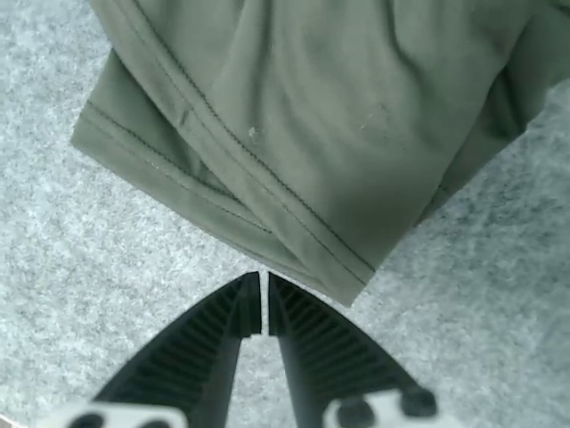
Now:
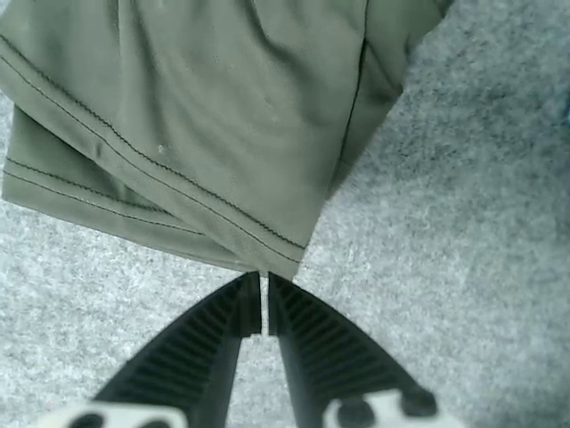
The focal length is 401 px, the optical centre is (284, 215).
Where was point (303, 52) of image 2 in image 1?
[431, 66]
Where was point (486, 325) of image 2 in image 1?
[547, 399]
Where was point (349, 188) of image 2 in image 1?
[438, 219]
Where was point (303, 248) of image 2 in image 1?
[373, 271]
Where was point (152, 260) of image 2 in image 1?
[203, 247]
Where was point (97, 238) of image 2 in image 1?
[151, 209]
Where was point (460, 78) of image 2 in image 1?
out of view
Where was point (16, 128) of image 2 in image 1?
[106, 73]
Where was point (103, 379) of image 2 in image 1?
[113, 363]
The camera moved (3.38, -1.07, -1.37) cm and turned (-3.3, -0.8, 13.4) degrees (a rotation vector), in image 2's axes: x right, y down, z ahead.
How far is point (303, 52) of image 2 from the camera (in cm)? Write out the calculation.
In image 1: (431, 66)
Lens distortion: small
Corrected for the turn = (431, 66) rotated by (3.3, 0.8, -13.4) degrees = (399, 7)
Disparity in x = 399 − 303 = 96 px
Pixels from centre = 399 − 284 = 115 px
Depth = (focal length × move right − pixels from centre × move ahead) / disparity = (401 × 3.38 − 115 × (-1.37)) / 96 = (1355.38 − (-157.55)) / 96 = 1512.93 / 96 = 15.8 cm
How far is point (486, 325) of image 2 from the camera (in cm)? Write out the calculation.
In image 1: (547, 399)
Lens distortion: small
Corrected for the turn = (547, 399) rotated by (3.3, 0.8, -13.4) degrees = (582, 308)
Disparity in x = 582 − 486 = 96 px
Pixels from centre = 582 − 284 = 298 px
Depth = (focal length × move right − pixels from centre × move ahead) / disparity = (401 × 3.38 − 298 × (-1.37)) / 96 = (1355.38 − (-408.26)) / 96 = 1763.64 / 96 = 18.4 cm
